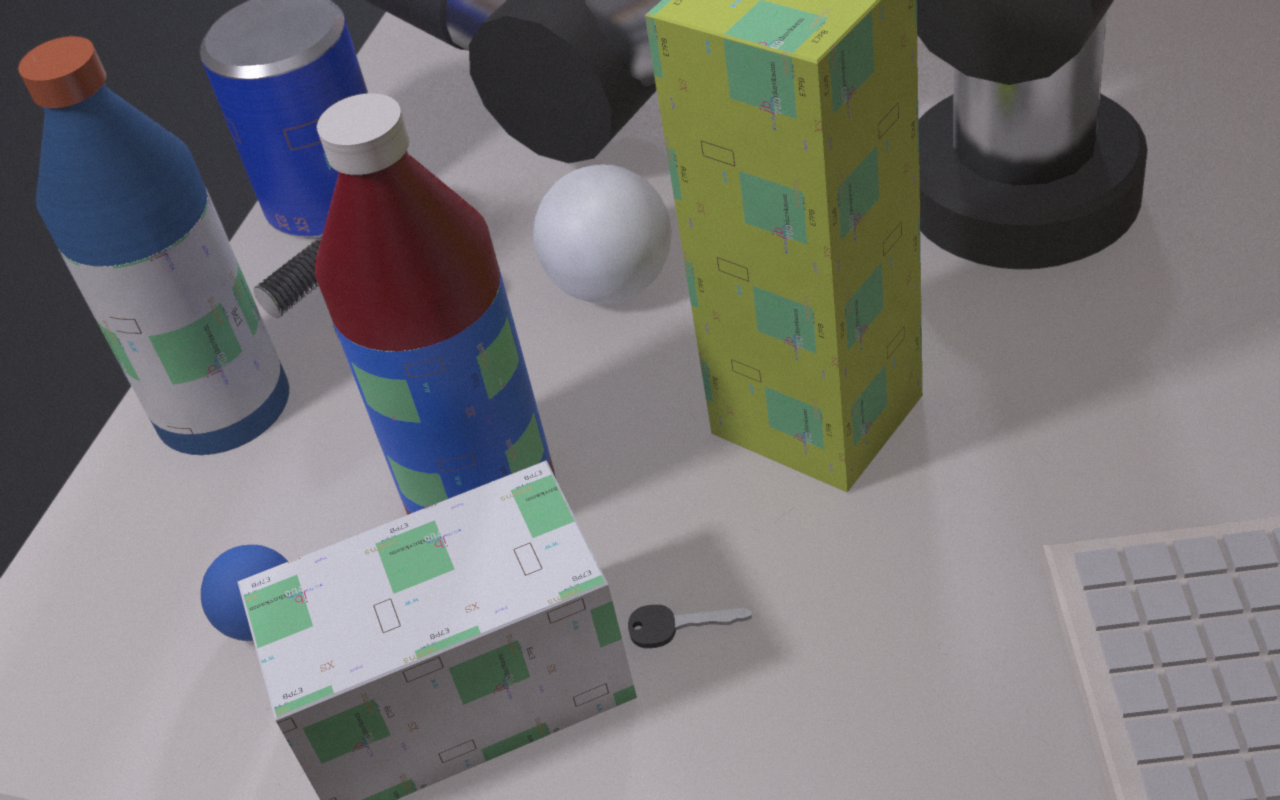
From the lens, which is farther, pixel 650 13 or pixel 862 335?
pixel 862 335

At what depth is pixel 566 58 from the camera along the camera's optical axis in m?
0.762

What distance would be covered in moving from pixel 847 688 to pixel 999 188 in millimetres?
266

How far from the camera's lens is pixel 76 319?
1.896 meters

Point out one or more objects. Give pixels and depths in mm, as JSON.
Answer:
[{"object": "box", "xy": [438, 640], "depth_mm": 548}, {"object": "bottle", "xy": [421, 313], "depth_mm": 574}]

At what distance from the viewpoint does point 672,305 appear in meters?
0.762

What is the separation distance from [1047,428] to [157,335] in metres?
0.388

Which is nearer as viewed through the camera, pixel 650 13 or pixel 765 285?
pixel 650 13

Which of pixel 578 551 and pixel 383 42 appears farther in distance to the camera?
pixel 383 42

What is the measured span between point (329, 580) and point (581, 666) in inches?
3.87

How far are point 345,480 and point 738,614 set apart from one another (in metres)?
0.200

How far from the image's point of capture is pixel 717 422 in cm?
69.0

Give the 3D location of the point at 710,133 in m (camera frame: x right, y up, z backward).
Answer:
(0.025, 0.096, -0.565)

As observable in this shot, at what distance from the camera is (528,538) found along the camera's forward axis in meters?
0.575

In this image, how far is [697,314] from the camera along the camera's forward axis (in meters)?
0.644

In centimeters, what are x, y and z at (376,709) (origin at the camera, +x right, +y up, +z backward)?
(-9.3, -10.9, -55.2)

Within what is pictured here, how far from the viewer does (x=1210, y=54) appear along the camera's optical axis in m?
0.840

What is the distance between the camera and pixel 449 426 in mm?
616
